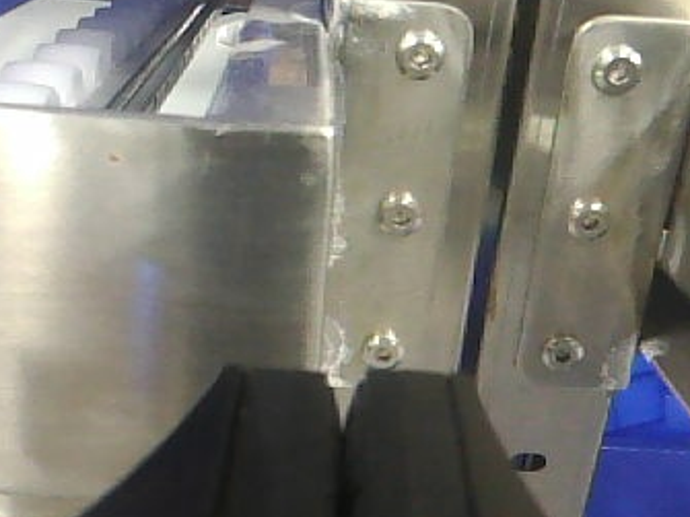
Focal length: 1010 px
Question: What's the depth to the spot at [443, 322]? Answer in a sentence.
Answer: In this image, the depth of the spot at [443, 322] is roughly 32.0 cm.

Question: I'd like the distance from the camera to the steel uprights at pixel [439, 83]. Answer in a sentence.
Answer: The range from the camera to the steel uprights at pixel [439, 83] is 27.7 cm.

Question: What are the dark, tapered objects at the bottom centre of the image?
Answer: They appear to be the fingers of the gripper.

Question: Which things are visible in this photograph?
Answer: The photograph shows metal panels and plates, screws, a row of white rounded pieces, clear plastic, blue surfaces and dark gripper fingers.

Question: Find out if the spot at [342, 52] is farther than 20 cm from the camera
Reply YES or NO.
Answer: YES

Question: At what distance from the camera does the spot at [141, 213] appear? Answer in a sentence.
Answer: The photo places the spot at [141, 213] at a depth of 15.8 cm.

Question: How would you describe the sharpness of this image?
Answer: Somewhat soft and grainy

